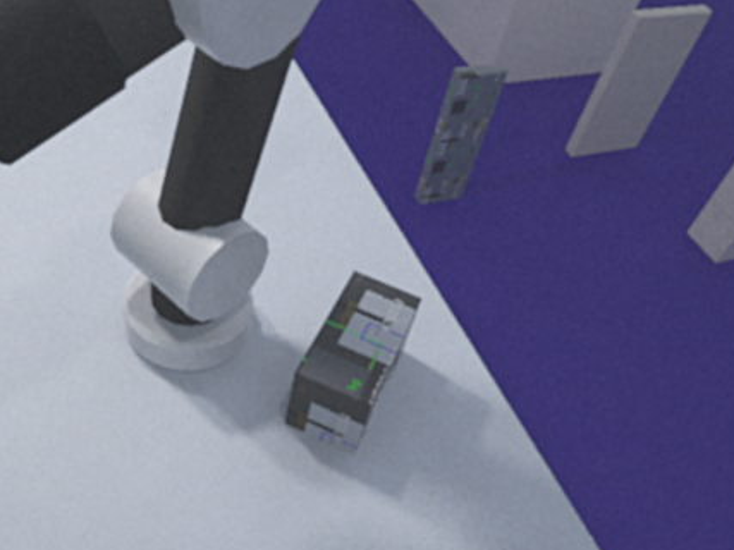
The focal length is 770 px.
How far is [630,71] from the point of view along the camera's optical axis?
2.417 metres

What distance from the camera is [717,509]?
176.4 centimetres

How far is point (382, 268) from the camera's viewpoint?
77.4 centimetres

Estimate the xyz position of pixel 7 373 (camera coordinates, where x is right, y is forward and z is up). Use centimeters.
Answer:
(-29.4, 60.8, -8.1)

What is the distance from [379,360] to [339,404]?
0.048 meters

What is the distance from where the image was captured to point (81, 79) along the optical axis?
0.342 meters

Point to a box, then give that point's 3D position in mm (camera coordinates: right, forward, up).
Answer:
(351, 361), at (-12, 592, -67)

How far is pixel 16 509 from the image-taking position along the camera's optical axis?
1.749 ft

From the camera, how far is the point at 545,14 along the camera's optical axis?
8.861ft

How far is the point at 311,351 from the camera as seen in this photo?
1.940 feet

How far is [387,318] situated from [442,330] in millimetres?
117

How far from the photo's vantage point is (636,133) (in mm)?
2666

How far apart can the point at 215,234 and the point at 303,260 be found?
0.670ft

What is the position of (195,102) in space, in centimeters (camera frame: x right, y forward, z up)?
(-11.7, 51.9, 11.7)

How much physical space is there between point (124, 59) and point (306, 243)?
43.2 centimetres
